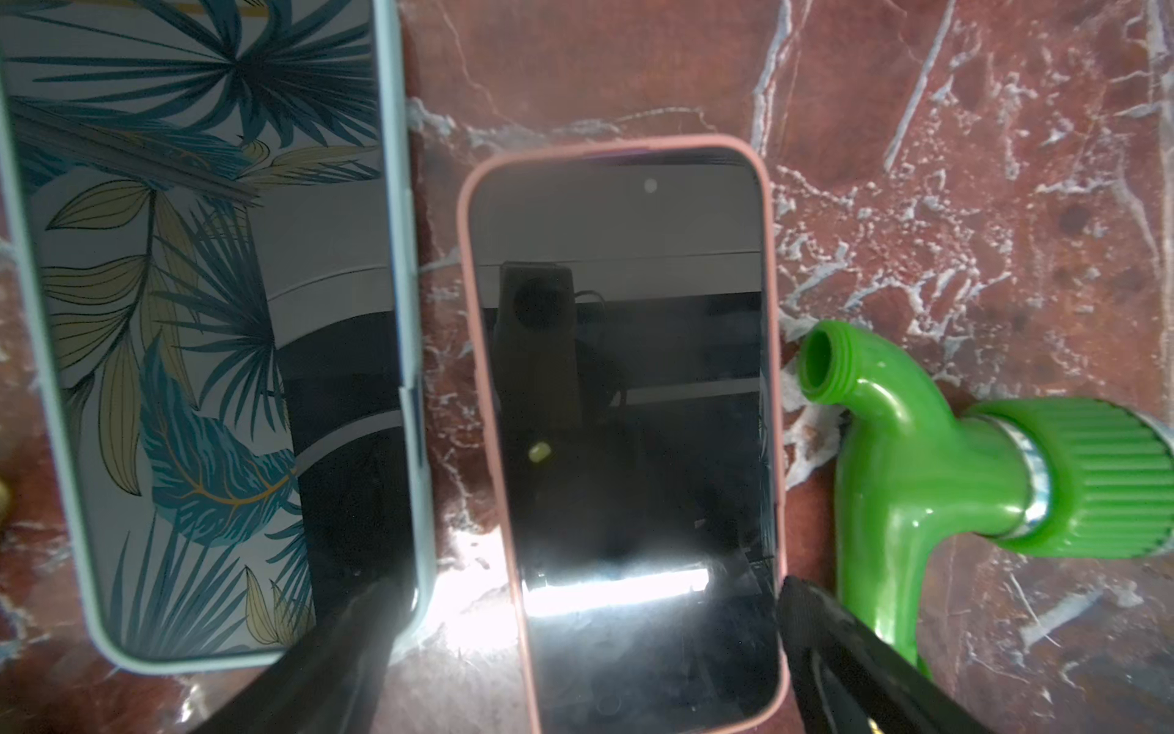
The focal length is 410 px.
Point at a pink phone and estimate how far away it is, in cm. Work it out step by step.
Position in the image: (617, 255)
Endpoints: (487, 451), (782, 427)
Span in the image = √((782 - 487)² + (451 - 427)²) = 296 px
Actual span ≈ 7.7 cm
Depth = focal length · actual span / span in the image = 410 · 7.7 / 296 = 10.7 cm
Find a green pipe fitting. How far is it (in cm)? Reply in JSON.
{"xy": [1049, 475], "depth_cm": 9.6}
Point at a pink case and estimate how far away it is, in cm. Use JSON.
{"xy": [483, 358], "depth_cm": 9.8}
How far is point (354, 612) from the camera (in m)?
0.081
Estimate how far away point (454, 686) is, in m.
0.116
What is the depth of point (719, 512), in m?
0.110
